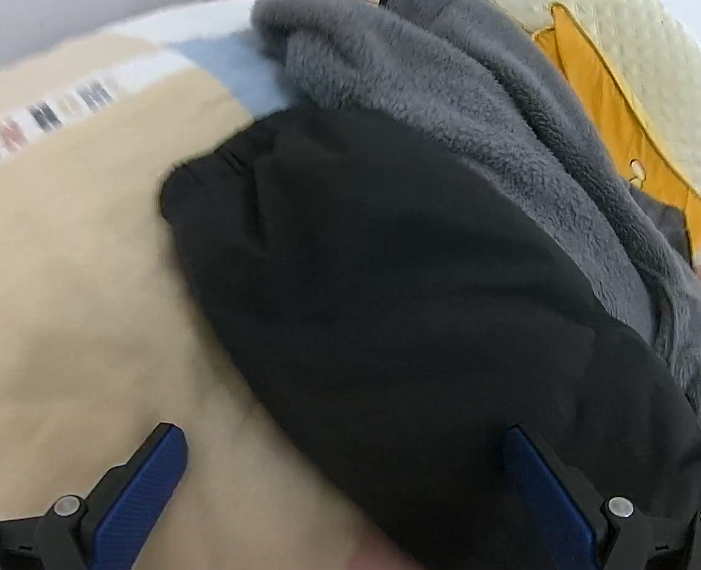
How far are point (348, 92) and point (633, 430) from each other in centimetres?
21.3

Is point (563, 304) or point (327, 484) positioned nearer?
point (327, 484)

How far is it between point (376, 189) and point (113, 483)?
0.393ft

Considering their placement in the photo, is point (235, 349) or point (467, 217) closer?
point (235, 349)

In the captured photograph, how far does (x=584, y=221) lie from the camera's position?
0.237 meters

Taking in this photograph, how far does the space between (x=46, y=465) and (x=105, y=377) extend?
1.34 inches

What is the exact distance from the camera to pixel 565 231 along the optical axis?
228 mm

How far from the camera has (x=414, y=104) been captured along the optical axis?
0.652 ft

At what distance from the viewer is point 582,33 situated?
1.759 ft

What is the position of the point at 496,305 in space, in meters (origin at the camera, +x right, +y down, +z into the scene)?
(0.051, 0.007, 0.125)

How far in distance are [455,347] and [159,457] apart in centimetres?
9.2

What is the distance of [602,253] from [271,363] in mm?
253

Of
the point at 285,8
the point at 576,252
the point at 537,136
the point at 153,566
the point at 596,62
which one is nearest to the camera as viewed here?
the point at 153,566

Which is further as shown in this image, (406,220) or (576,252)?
(576,252)

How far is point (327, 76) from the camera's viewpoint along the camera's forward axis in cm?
19.2

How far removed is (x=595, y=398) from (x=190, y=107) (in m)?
0.228

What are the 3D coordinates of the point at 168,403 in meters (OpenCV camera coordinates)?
(-0.055, 0.035, 0.100)

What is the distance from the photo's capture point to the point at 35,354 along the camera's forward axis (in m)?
0.085

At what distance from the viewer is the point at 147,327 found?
10.9cm

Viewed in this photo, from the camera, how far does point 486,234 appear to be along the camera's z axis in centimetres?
13.7

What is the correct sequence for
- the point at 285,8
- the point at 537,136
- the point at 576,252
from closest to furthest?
the point at 285,8, the point at 576,252, the point at 537,136

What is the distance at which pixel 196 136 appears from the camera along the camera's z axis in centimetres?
16.2

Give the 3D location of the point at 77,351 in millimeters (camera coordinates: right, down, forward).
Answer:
(-84, 19, 93)
